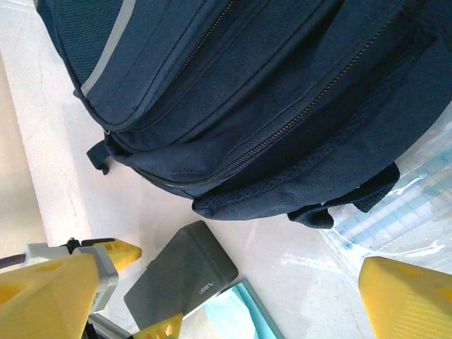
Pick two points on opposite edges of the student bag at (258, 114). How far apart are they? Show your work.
Actual size: about 21.7 cm
Edge pixels: (90, 114), (439, 114)
Size in pixels = 439 - 90 = 349 px
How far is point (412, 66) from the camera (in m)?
0.107
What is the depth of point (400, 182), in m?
0.161
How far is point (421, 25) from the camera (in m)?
0.107
